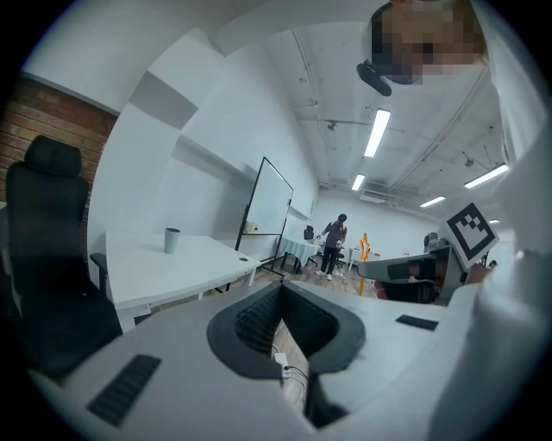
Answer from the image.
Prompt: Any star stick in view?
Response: no

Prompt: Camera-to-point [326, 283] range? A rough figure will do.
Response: 2.5 m

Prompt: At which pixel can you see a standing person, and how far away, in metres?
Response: [333, 245], 2.6 m

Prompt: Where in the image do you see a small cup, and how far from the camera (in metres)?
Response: [172, 241], 0.5 m

